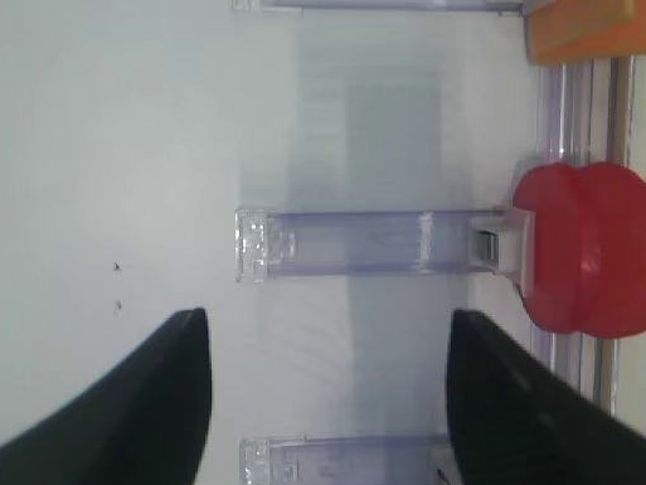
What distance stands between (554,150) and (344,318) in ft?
0.48

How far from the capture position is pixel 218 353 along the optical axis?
33.8cm

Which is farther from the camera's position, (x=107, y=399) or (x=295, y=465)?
(x=295, y=465)

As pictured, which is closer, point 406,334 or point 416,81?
point 416,81

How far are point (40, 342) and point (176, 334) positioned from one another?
0.26m

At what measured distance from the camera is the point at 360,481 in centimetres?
35.8

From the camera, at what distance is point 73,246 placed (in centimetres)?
32.0

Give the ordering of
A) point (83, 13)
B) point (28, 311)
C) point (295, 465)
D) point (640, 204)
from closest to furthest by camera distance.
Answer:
point (640, 204) → point (83, 13) → point (28, 311) → point (295, 465)

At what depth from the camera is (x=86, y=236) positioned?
320mm

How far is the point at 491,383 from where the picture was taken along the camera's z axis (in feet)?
0.31

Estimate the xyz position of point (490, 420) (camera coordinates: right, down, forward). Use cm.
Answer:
(2.5, 2.7, 9.7)

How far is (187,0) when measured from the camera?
0.30m

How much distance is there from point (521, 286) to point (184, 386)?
0.746 ft

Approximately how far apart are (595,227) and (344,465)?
0.623 feet

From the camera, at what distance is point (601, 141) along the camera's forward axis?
0.34 meters

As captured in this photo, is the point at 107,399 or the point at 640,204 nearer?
the point at 107,399

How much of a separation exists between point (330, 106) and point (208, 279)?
0.367 feet

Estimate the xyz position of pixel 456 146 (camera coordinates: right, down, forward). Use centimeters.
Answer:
(7.2, -5.2, 33.0)

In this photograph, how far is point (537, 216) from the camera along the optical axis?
292 mm

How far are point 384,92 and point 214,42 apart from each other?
9.2 cm

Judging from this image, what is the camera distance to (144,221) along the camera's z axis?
321 mm

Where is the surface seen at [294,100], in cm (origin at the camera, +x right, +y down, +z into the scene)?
(-1.5, -7.4, 31.7)

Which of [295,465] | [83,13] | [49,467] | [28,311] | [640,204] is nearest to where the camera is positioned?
[49,467]
